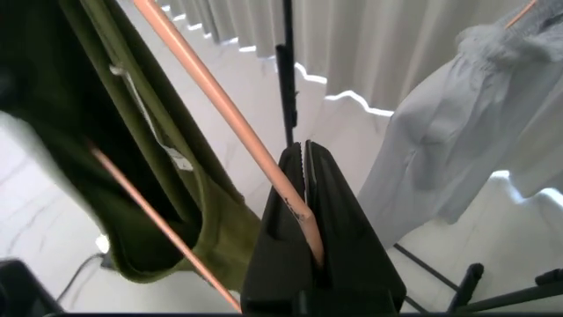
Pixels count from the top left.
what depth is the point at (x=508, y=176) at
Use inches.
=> It's about 46.5 inches away.
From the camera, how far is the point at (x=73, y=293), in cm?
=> Around 107.7 centimetres.
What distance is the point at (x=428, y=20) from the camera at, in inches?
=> 38.7 inches.
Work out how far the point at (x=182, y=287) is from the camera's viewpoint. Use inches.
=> 42.3 inches.
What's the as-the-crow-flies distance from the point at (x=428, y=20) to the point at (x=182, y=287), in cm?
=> ~133.0 centimetres
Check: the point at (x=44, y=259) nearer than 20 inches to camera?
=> nope
